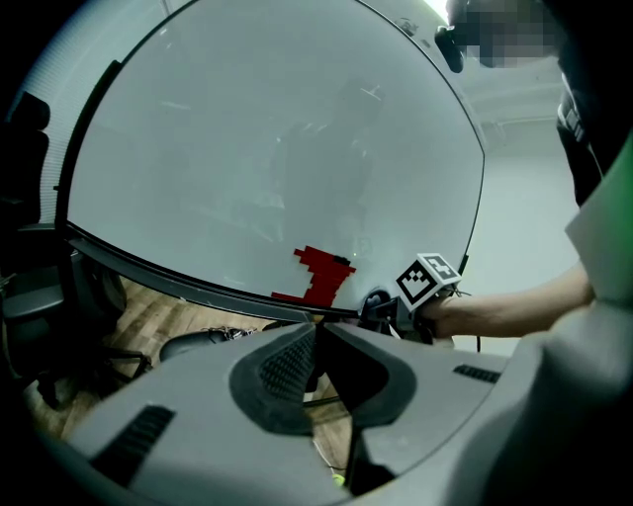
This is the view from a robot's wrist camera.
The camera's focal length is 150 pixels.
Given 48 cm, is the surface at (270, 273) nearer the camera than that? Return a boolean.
true
